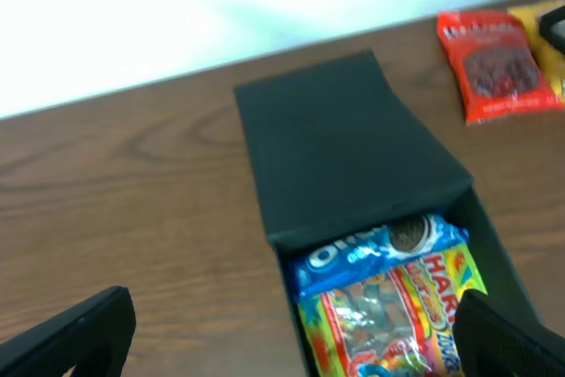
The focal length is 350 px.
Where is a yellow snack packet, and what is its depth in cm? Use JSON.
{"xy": [553, 62], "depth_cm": 43.3}
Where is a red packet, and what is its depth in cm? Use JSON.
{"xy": [502, 83], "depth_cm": 42.0}
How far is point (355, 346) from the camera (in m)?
0.328
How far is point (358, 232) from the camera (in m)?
0.349
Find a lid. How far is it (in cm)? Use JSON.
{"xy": [354, 167], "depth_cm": 37.0}
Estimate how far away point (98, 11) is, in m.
0.417
